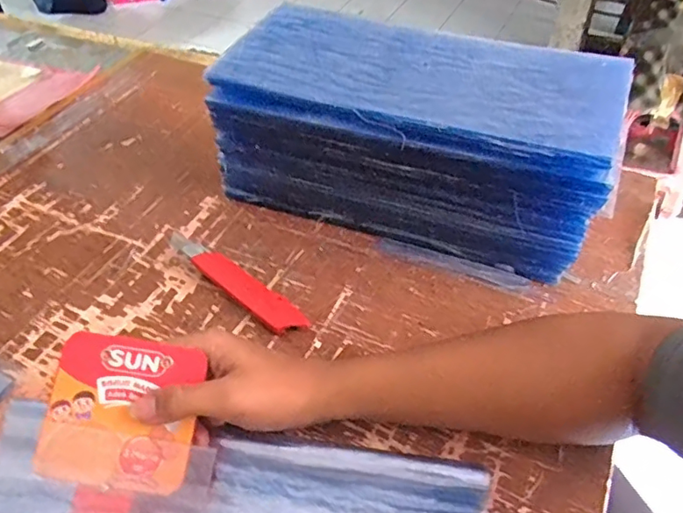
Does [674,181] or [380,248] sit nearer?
[380,248]

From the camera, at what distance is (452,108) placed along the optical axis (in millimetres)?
462

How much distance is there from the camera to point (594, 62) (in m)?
0.487

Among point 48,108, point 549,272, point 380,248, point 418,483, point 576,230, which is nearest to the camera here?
point 418,483

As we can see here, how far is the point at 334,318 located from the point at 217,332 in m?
0.135

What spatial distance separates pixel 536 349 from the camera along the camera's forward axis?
40.2 cm

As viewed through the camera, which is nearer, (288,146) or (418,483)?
(418,483)

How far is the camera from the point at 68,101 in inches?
31.28

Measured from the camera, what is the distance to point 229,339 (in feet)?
1.316

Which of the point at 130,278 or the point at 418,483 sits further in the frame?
the point at 130,278

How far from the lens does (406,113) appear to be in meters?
0.462

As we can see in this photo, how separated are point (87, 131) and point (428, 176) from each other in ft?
1.634

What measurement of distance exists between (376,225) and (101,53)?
63.3 centimetres

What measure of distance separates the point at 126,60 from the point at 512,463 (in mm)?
800

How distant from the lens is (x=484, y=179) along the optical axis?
46.5cm

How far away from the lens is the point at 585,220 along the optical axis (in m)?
0.455

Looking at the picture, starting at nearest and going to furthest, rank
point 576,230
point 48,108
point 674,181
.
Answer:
point 576,230 → point 48,108 → point 674,181

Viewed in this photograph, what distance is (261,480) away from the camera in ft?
1.305

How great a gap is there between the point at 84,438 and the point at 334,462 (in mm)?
173

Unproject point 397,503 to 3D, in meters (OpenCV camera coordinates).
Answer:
(0.040, 0.176, 0.383)

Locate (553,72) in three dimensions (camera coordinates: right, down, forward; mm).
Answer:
(195, -169, 489)

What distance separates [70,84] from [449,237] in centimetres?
64.9

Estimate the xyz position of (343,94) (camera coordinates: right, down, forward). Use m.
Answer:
(0.002, -0.146, 0.486)
